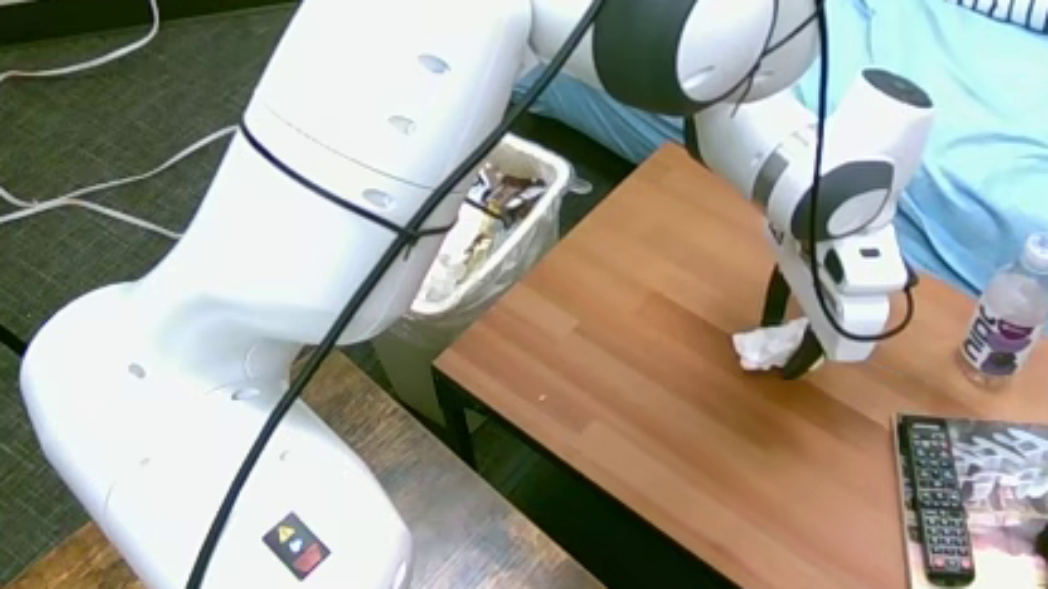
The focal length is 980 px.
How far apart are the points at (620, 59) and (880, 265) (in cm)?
52.2
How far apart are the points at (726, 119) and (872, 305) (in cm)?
22.2
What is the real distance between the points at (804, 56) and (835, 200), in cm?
20.6
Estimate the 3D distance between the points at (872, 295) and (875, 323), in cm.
2.6
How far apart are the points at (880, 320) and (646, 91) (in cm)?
53.3
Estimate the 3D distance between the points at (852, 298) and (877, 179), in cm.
13.3
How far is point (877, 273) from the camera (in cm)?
87.9
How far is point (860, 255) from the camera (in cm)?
88.5
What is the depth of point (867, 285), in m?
0.874
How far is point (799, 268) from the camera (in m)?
0.978
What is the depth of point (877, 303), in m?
0.890
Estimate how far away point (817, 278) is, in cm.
94.9
